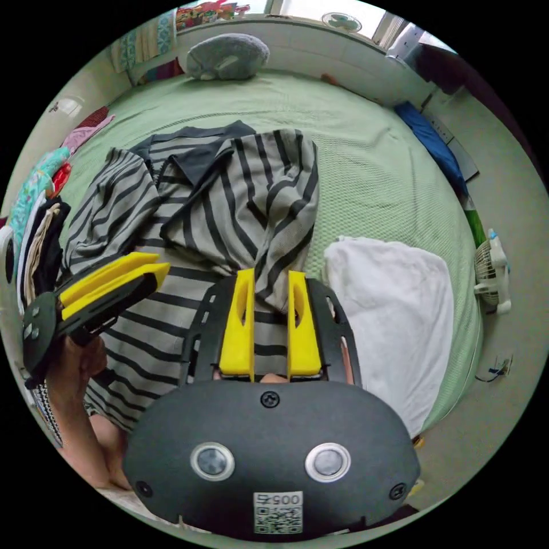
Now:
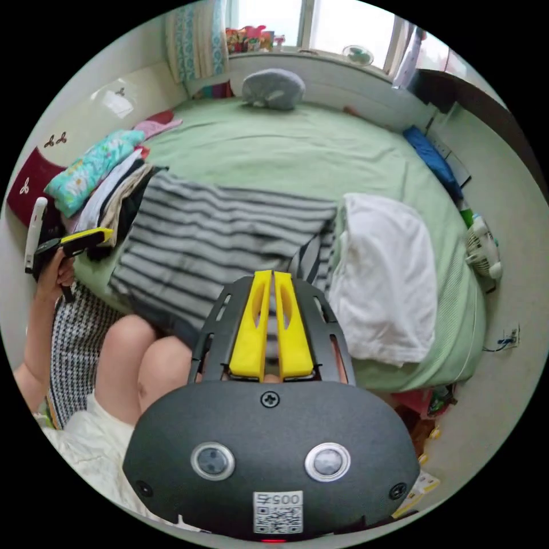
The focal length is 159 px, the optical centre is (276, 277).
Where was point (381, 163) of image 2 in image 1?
[379, 150]
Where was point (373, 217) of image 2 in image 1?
[387, 320]
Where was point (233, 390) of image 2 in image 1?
on the gripper
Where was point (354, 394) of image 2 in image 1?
on the gripper
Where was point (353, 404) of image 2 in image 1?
on the gripper
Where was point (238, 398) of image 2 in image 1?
on the gripper
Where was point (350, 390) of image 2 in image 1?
on the gripper
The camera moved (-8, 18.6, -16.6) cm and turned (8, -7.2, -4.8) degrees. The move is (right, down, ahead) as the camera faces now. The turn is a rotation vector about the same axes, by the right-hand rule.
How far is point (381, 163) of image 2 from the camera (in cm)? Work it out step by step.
In image 1: (379, 150)
Lens distortion: too large to triangulate
Estimated depth: about 45.0 cm
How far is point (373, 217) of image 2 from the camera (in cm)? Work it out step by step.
In image 1: (387, 320)
Lens distortion: too large to triangulate
Estimated depth: about 27.0 cm
